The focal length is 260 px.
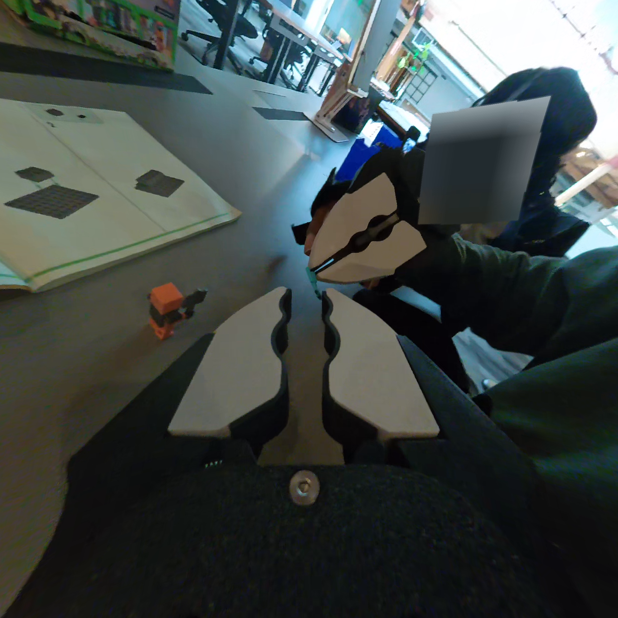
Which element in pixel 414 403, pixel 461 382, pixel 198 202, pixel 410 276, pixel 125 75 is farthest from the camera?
pixel 125 75

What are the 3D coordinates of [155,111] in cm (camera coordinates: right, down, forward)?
(-20.0, -25.9, 34.0)

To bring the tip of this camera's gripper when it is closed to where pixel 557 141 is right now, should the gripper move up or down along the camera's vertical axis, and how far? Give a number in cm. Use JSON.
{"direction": "up", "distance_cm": 8.3}

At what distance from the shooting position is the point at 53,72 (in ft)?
0.90

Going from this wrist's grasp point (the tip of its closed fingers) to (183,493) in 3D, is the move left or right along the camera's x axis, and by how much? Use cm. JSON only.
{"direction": "left", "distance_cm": 2.2}

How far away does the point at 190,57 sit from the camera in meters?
0.53

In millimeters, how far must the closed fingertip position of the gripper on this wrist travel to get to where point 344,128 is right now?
1407

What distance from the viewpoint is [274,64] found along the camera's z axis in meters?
3.20

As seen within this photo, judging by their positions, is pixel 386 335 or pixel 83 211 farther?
pixel 83 211

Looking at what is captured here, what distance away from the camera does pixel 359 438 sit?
6.8 cm

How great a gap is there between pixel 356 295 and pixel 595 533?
0.26 metres

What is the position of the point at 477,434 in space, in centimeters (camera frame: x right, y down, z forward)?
(4.1, 3.1, 6.3)

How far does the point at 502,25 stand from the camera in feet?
13.66

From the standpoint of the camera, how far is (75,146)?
22.8 centimetres

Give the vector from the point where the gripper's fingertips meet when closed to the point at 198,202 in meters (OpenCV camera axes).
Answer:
(-0.116, -0.104, 0.132)

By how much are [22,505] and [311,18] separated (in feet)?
22.11

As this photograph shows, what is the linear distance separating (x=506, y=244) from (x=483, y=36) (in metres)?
6.06

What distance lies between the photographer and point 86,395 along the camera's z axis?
0.14 metres

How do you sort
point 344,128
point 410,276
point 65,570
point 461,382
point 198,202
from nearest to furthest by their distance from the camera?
1. point 65,570
2. point 198,202
3. point 410,276
4. point 461,382
5. point 344,128

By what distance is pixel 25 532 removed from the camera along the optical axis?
0.10 metres

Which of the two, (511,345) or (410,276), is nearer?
(410,276)

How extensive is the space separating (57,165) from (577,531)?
451 millimetres

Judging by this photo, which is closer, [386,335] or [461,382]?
[386,335]

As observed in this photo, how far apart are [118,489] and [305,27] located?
4146mm

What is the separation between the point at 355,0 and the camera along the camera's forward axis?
4.85 m

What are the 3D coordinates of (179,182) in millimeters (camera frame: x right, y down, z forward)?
(-138, -135, 278)

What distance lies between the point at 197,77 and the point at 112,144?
35.7cm
